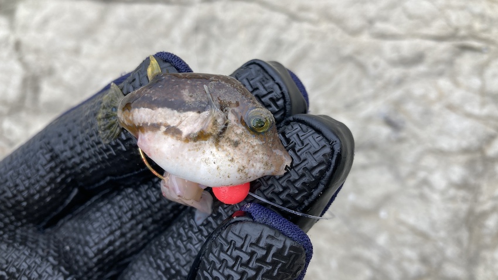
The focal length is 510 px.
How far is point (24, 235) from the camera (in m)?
0.207
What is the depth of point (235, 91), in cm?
15.9
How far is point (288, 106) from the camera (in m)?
0.179
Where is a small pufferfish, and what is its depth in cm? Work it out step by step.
Position in the image: (196, 133)
Opposite edges: (103, 99), (289, 164)
Size in pixels = sqrt((289 - 103)^2 + (164 - 99)^2) = 197 px
True size: about 6.0 cm
Depth = focal length * true size / size in pixels = 510 * 6.0 / 197 = 15.5 cm
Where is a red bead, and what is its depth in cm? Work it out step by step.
Position in the image: (231, 193)
Opposite edges: (214, 195), (248, 191)
Size in pixels = sqrt((248 - 214)^2 + (195 - 191)^2) = 34 px
True size: about 1.1 cm
Depth = focal length * true size / size in pixels = 510 * 1.1 / 34 = 16.5 cm
